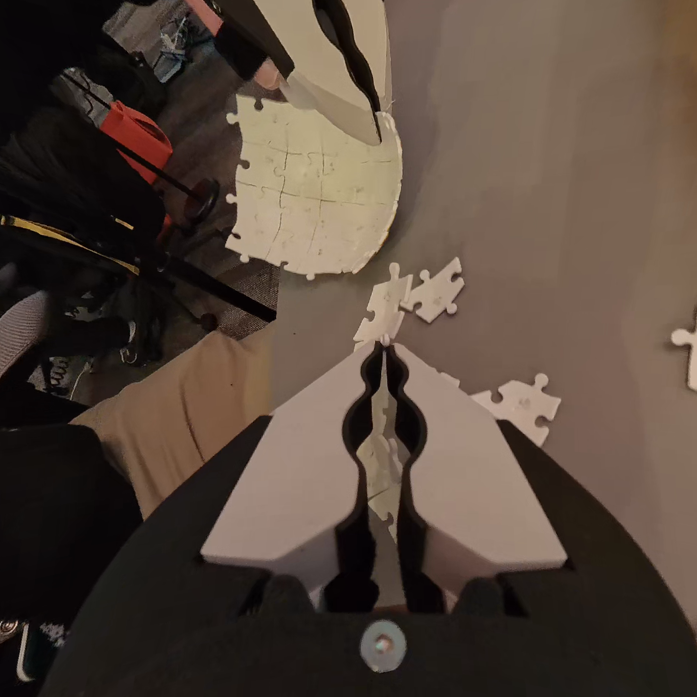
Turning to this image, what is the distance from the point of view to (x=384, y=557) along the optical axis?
0.180 meters

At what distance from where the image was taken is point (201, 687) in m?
0.044

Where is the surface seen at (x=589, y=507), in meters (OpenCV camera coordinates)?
(0.046, 0.031, 0.067)

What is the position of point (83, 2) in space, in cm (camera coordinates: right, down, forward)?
(-15.8, -20.8, 26.9)

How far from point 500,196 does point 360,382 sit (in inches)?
6.21

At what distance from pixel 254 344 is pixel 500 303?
27.0 cm

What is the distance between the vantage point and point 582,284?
16.7 cm

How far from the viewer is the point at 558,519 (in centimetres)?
6.5

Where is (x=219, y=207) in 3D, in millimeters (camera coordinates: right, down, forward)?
(-589, -643, 1907)

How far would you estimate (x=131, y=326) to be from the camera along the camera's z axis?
1.783m

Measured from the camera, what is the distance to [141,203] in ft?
4.483

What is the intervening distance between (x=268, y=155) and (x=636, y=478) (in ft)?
0.884

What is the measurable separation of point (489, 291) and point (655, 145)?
9.3cm

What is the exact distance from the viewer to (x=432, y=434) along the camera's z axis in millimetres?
87

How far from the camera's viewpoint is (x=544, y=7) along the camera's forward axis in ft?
0.764

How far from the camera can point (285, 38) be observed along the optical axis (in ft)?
0.636

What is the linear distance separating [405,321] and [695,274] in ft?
0.427

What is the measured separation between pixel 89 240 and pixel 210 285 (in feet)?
2.702
